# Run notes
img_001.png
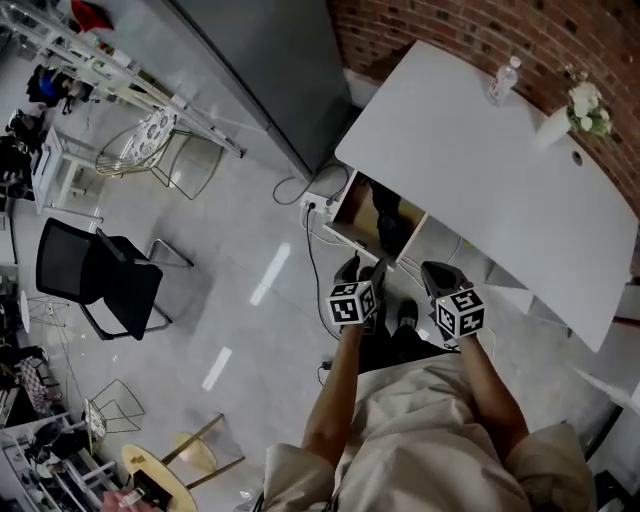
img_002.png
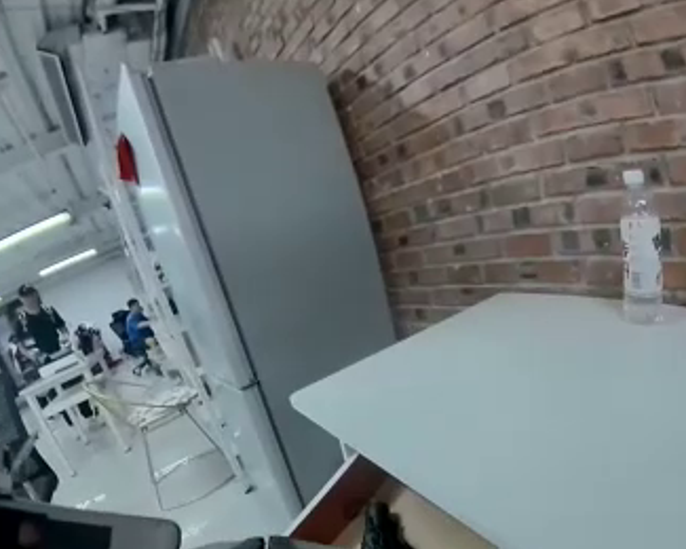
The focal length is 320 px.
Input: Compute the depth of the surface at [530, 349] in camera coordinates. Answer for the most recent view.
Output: 45.0 cm.
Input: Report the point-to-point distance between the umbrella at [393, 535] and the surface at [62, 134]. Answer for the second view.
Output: 358.2 cm.
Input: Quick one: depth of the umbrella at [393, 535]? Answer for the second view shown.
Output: 37.7 cm.
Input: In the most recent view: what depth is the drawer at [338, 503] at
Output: 43.9 cm.
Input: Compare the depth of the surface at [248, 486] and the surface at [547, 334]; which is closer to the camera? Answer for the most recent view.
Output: The surface at [547, 334].
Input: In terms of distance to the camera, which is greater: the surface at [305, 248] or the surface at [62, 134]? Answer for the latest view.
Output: The surface at [62, 134].
